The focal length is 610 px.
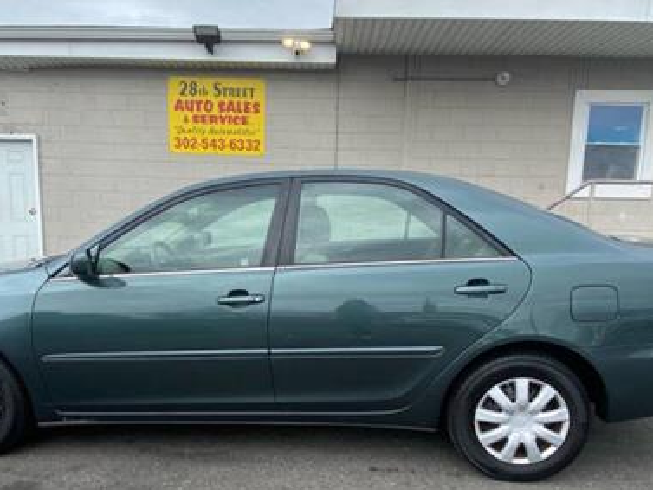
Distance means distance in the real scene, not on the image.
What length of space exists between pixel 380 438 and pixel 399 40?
4.86 metres

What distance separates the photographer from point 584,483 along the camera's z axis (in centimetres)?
301

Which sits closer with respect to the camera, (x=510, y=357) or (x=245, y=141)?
(x=510, y=357)

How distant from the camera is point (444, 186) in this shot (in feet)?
10.7

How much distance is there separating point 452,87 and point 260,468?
5.80m

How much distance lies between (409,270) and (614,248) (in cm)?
104

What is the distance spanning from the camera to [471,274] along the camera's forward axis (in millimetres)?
3013

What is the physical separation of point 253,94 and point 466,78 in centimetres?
259

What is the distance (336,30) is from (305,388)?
473cm

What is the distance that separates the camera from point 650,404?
3.00m

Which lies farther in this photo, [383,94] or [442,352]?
[383,94]

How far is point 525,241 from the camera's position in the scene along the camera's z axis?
10.1 feet

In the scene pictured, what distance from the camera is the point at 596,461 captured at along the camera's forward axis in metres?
3.28

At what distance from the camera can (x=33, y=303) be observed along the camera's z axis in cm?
308

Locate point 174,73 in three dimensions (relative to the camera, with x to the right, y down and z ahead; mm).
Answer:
(-1876, -2081, 7583)

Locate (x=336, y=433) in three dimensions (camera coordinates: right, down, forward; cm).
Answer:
(6, 115, 359)

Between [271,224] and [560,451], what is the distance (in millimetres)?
1853

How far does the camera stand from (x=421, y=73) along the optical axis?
763 cm

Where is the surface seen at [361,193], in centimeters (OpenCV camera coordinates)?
(18, -27, 325)

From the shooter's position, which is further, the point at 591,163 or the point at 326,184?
the point at 591,163

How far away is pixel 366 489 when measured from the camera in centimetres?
289
